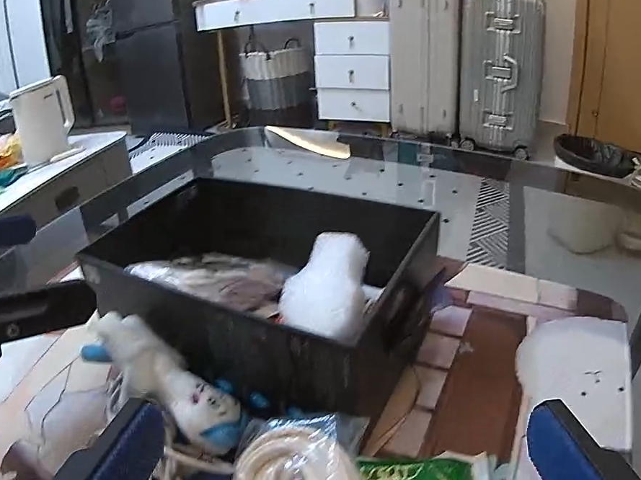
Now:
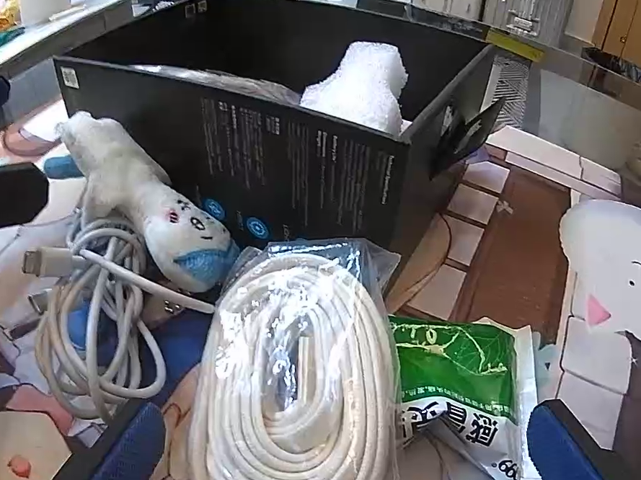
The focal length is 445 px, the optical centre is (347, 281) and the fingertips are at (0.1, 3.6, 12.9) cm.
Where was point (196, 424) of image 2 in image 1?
out of view
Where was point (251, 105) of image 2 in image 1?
[243, 317]
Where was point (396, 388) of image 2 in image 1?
out of view
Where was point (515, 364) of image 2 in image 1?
out of view
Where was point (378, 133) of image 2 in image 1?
[334, 341]
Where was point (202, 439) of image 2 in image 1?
out of view
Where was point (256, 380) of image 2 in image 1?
out of view
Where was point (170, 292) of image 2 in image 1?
[199, 456]
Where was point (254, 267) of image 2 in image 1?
[259, 436]
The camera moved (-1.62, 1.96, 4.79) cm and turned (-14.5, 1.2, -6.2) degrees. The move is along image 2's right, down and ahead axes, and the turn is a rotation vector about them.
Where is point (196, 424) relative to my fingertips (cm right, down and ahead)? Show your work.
In image 1: out of view, so can't triangulate
Depth by eye ~ 11.5 cm
Right of the camera ~ -4.2 cm
Down from the camera ~ 4.0 cm
Offset = (right, down, depth) - fingertips = (-4.2, 4.0, 11.5) - (0.1, 3.6, 12.9) = (-4.3, 0.4, -1.4) cm
Between the fingers? maybe
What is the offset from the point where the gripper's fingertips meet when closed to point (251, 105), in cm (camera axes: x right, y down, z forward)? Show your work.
In image 1: (243, 317)
Lens distortion: too large to triangulate
Depth by eye ~ 12.6 cm
Right of the camera ~ -2.9 cm
Down from the camera ~ -5.4 cm
Offset = (right, down, depth) - fingertips = (-2.9, -5.4, 12.6) - (0.1, 3.6, 12.9) = (-3.0, -9.0, -0.3) cm
Between the fingers? no
